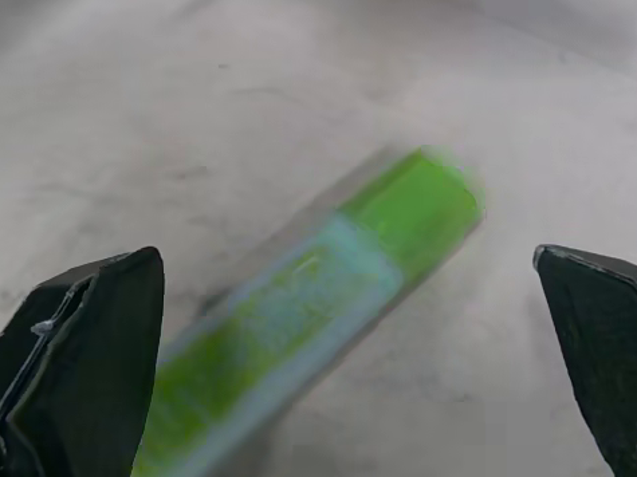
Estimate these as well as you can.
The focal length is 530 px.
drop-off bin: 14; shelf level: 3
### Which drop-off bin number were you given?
The drop-off bin is number 14.

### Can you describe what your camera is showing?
A blurry green stick-shaped object with a pale label lies diagonally on a light grey surface between two dark gripper fingers.

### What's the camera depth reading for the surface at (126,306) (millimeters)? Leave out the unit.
79

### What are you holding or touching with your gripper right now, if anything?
nothing

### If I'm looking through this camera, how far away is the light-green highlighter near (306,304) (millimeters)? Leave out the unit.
121

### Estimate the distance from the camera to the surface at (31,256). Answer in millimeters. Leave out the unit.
123

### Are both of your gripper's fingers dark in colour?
Yes, both fingers are dark.

